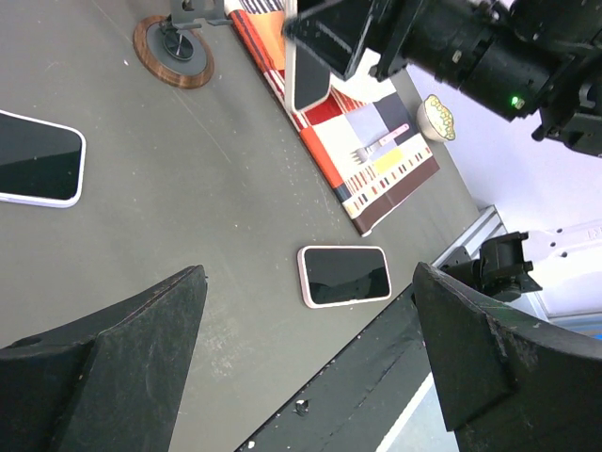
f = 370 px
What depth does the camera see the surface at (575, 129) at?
The camera is 0.267 m from the surface at (575, 129).

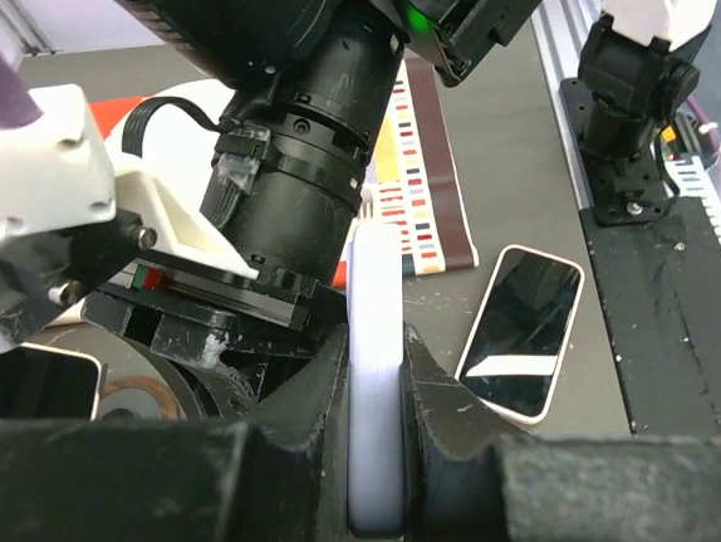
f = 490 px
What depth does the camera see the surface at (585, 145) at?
The camera is 0.487 m from the surface at (585, 145).

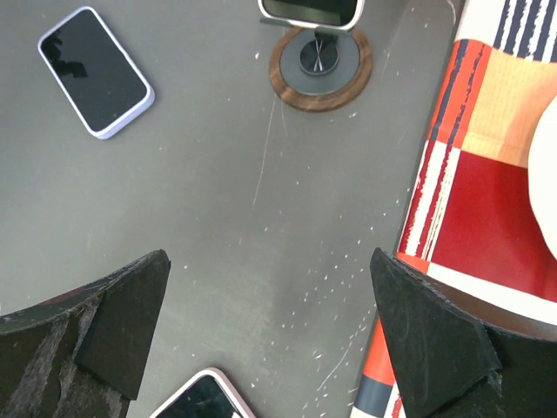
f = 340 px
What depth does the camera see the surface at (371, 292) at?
The camera is 0.265 m from the surface at (371, 292).

